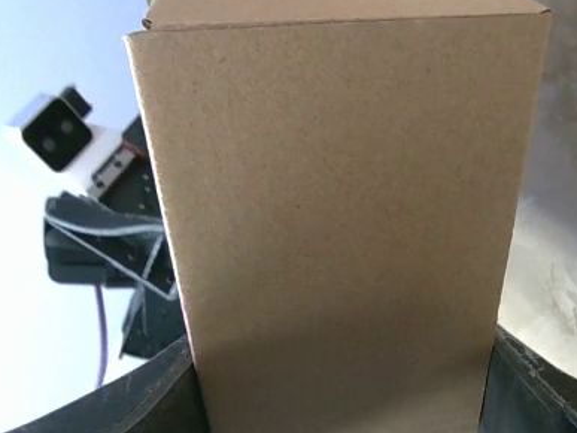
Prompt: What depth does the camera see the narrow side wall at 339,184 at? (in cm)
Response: I'd estimate 9.3cm.

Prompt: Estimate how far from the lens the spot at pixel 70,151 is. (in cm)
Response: Approximately 44.1cm.

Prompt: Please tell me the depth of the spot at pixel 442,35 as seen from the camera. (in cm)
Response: 8.1cm from the camera.

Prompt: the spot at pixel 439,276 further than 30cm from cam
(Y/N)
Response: N

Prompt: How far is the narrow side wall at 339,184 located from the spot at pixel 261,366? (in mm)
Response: Somewhere around 42mm.

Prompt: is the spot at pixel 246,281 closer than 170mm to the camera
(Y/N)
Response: Y

